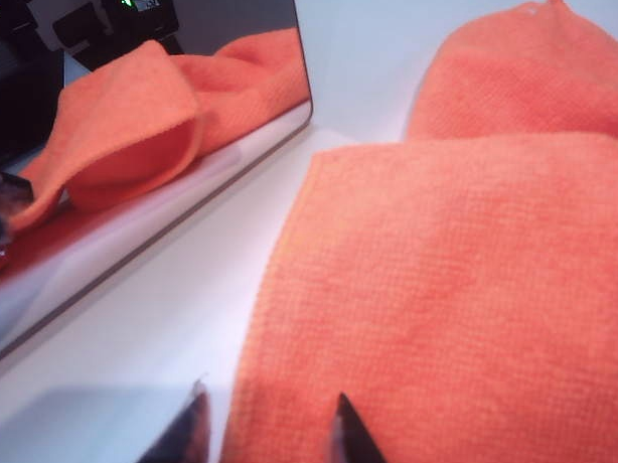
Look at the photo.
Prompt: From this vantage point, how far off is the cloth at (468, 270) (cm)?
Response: The camera is 10.6 cm from the cloth at (468, 270).

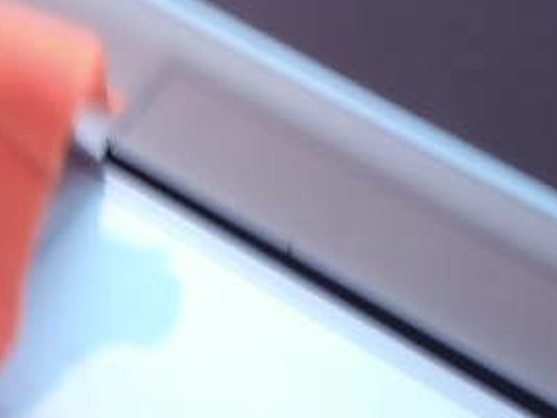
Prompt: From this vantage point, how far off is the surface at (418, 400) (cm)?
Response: The camera is 49.8 cm from the surface at (418, 400).

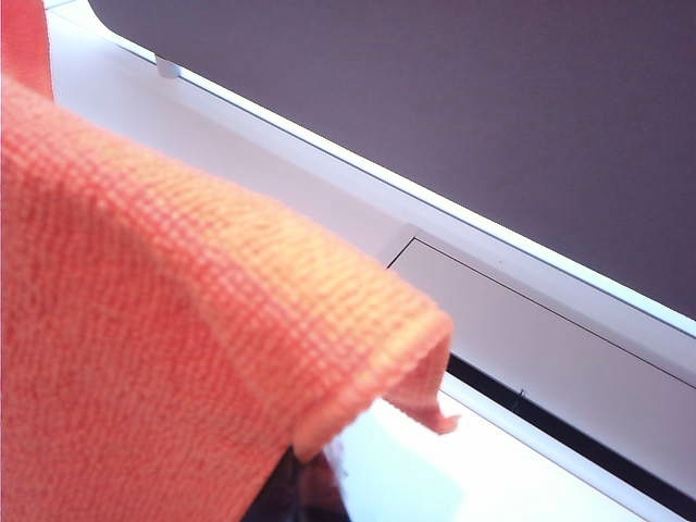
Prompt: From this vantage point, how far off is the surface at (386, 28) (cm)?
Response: The camera is 33.7 cm from the surface at (386, 28).

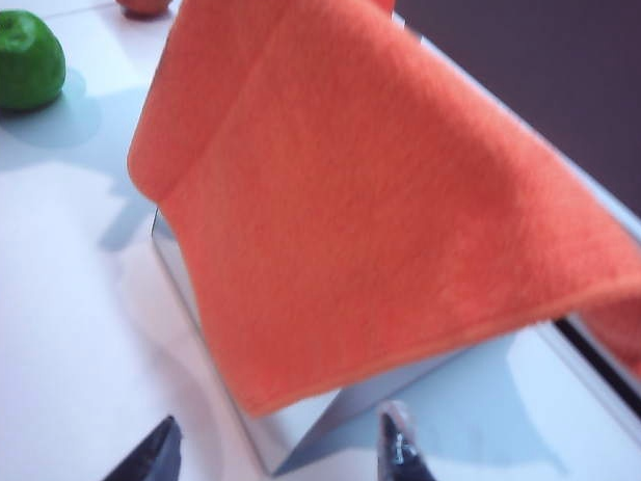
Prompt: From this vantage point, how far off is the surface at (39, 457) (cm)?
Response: The camera is 27.3 cm from the surface at (39, 457).

